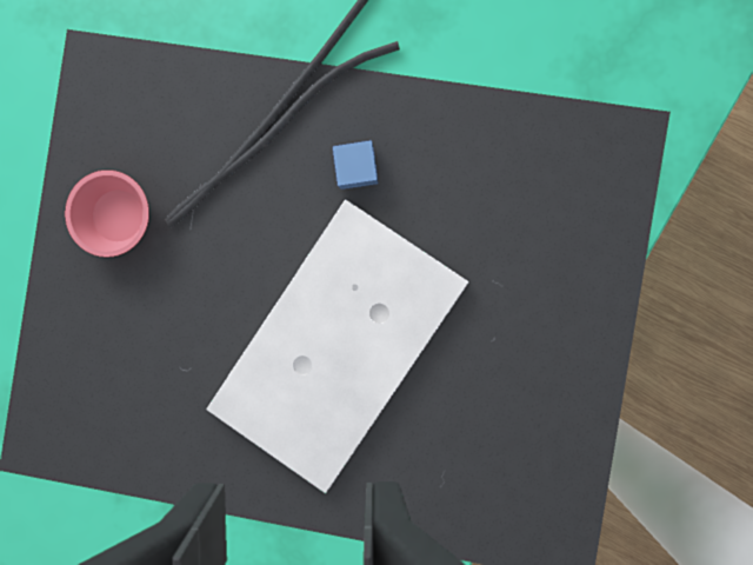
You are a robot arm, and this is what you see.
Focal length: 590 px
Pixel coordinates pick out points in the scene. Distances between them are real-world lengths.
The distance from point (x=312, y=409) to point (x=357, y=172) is 17.5 cm.
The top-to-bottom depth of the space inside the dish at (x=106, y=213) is 1.6 cm.
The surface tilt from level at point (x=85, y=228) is 61 degrees.
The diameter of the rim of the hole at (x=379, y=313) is 1.5 cm.
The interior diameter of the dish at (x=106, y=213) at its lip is 5.6 cm.
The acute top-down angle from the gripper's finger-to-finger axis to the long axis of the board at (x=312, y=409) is 55 degrees.
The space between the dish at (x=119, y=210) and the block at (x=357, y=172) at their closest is 14.0 cm.
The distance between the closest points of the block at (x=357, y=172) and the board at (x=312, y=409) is 1.0 cm.
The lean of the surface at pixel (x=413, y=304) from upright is 90 degrees.
